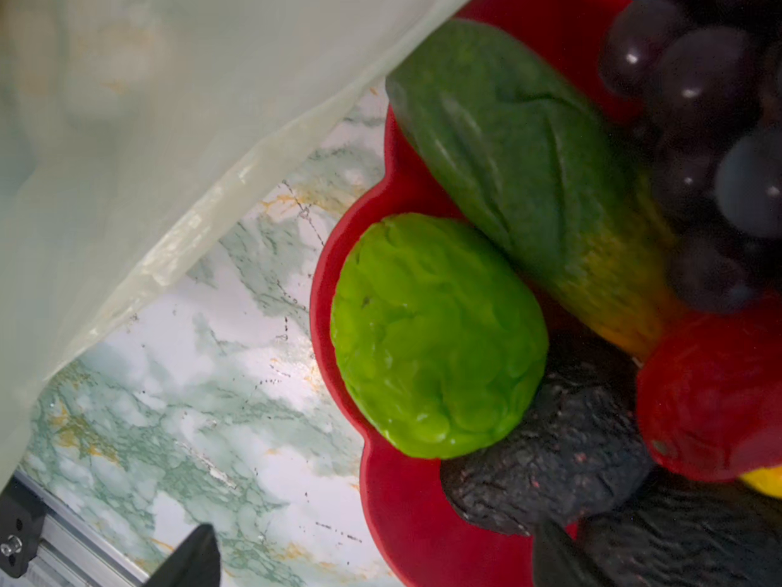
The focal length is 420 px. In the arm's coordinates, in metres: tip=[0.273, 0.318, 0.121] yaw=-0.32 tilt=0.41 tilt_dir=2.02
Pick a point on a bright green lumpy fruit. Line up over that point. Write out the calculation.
Bright green lumpy fruit: pixel (436, 334)
Going straight down, the gripper lands at: (400, 465)
Error right in the image ≈ 0.011 m
Error up in the image ≈ 0.040 m
Image right, in the arm's axes = (cos(yaw), sin(yaw)) = (cos(-0.32), sin(-0.32)) = (0.949, -0.315)
Image up, in the arm's axes = (-sin(yaw), cos(yaw)) = (0.315, 0.949)
Move = error right · image right + error up · image up = 0.011 · (0.949, -0.315) + 0.040 · (0.315, 0.949) = (0.023, 0.034) m
New position = tip + move = (0.273, 0.318) + (0.023, 0.034) = (0.296, 0.352) m
Distance to move = √(0.023² + 0.034²) = 0.041 m
Lined up before moving (within 0.02 m)? 0.041 ≥ 0.02, so no
